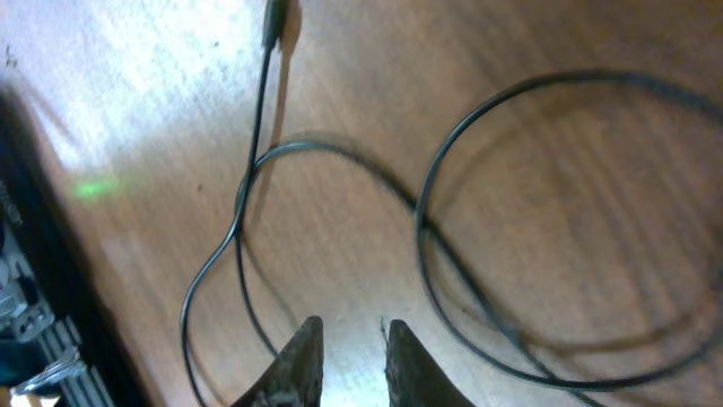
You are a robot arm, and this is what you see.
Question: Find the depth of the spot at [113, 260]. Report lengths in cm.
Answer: 26.6cm from the camera.

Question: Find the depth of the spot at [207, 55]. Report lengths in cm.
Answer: 19.8cm from the camera.

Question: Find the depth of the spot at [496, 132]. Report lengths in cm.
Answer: 14.3cm from the camera.

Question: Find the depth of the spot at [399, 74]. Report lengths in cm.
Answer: 15.6cm from the camera.

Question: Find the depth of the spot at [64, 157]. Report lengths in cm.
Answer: 27.0cm from the camera.

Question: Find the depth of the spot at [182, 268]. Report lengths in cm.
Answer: 23.6cm from the camera.

